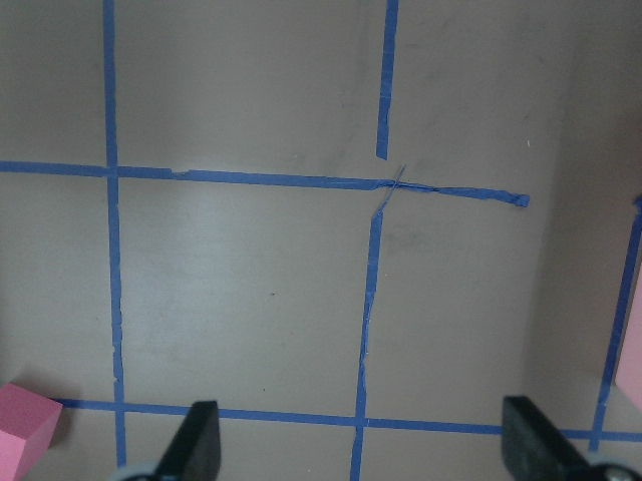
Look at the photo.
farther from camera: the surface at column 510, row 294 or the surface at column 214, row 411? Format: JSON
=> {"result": "surface at column 510, row 294"}
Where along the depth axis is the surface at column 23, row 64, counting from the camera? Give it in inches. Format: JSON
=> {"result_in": 16}
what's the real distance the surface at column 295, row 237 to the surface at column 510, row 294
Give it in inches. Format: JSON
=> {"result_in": 8}
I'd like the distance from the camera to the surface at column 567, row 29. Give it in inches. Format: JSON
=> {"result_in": 15}
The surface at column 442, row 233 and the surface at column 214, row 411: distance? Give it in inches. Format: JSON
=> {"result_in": 13}
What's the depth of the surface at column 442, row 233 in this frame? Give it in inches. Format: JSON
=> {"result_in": 17}
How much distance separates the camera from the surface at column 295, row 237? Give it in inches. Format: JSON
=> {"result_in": 17}
